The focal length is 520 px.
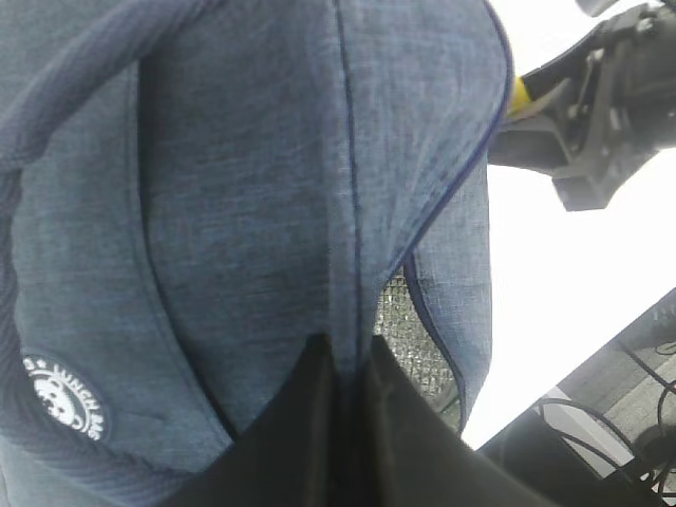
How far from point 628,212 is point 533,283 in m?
0.10

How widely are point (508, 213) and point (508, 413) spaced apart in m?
0.16

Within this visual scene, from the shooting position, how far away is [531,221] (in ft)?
1.36

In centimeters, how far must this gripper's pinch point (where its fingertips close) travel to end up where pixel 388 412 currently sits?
3.7

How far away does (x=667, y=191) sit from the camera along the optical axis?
1.467ft

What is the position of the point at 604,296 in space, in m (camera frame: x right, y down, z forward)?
(0.225, 0.051, 0.441)

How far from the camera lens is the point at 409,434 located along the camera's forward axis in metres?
0.08

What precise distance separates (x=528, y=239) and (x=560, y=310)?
0.221ft

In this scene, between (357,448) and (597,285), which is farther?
(597,285)

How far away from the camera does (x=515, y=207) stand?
0.41 m

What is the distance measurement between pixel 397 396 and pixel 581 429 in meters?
0.71

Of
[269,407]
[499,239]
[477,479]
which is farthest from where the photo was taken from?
[499,239]

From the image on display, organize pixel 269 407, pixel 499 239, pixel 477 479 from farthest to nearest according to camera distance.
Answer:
pixel 499 239
pixel 269 407
pixel 477 479

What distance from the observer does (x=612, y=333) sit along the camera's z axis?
17.59 inches

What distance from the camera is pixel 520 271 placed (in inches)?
16.41

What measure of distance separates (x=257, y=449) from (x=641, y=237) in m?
0.46

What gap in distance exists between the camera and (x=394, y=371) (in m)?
0.10

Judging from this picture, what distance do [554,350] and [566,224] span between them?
10.4 centimetres

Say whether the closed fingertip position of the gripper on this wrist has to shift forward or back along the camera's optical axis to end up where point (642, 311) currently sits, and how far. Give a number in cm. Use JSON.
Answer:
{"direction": "forward", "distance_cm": 33.4}

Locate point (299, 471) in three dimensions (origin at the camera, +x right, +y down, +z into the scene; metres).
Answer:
(-0.005, 0.031, 0.068)

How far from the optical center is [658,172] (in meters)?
0.44

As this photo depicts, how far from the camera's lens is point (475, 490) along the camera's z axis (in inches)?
2.51

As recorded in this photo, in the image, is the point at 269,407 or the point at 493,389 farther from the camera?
the point at 493,389

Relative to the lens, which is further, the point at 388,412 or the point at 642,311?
the point at 642,311

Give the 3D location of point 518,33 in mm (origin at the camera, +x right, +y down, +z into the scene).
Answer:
(135, -152, 392)

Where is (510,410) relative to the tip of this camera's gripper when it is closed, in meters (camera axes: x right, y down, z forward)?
(0.138, 0.107, 0.306)

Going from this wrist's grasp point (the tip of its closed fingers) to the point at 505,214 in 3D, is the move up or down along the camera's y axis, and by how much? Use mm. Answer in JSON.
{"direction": "up", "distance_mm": 52}
